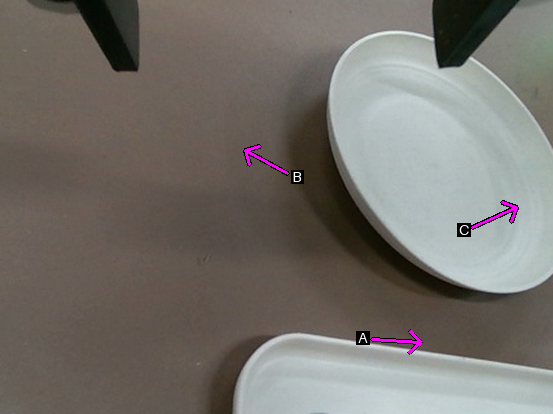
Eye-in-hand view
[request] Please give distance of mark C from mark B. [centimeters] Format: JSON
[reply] {"answer_cm": 21.1}
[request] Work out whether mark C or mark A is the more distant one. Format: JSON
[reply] {"answer": "mark C"}
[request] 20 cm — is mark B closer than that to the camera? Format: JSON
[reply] {"answer": false}
